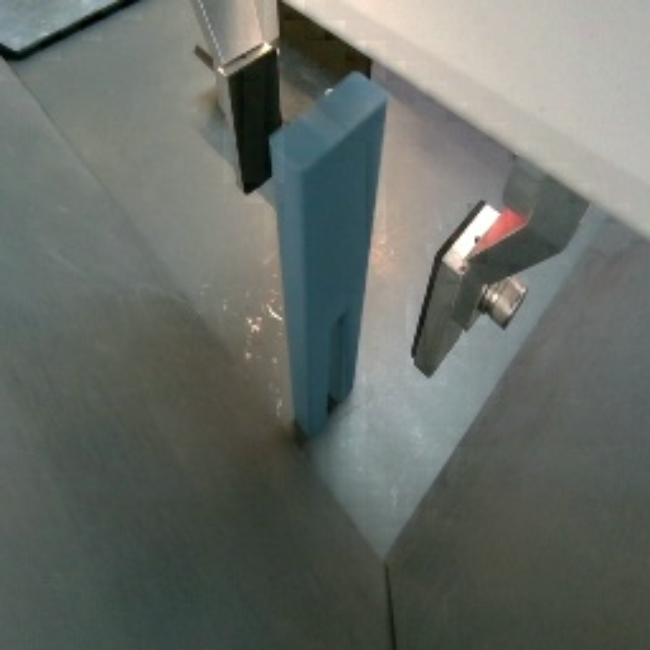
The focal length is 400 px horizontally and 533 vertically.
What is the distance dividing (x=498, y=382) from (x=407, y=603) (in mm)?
124

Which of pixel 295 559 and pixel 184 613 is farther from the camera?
pixel 295 559

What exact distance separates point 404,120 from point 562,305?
7.35 inches

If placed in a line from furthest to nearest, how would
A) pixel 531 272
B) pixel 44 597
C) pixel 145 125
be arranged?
pixel 145 125 → pixel 531 272 → pixel 44 597

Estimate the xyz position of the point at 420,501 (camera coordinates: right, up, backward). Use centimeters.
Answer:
(5.7, -7.4, -22.1)

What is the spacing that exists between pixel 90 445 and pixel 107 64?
370 millimetres

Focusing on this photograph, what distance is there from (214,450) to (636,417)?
18.8 centimetres

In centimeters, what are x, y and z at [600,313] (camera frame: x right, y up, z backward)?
(16.6, 0.5, -23.0)

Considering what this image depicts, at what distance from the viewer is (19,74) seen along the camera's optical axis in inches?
15.65

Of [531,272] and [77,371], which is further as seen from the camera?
[531,272]

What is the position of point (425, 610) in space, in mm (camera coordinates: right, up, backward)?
(46, -92, -168)

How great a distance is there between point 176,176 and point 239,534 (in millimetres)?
250

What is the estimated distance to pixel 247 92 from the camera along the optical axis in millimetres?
143

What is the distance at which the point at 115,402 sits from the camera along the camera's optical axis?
0.171 meters

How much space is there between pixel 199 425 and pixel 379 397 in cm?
11.1

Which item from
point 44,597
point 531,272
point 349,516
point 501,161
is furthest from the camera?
point 501,161

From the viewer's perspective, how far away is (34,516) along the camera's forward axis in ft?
0.405

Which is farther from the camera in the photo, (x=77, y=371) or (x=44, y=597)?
(x=77, y=371)

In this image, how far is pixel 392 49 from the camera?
0.265 feet

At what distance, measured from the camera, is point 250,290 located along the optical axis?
283mm

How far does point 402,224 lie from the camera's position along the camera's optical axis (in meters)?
0.309

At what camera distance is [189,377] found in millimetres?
213

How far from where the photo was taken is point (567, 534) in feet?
0.504
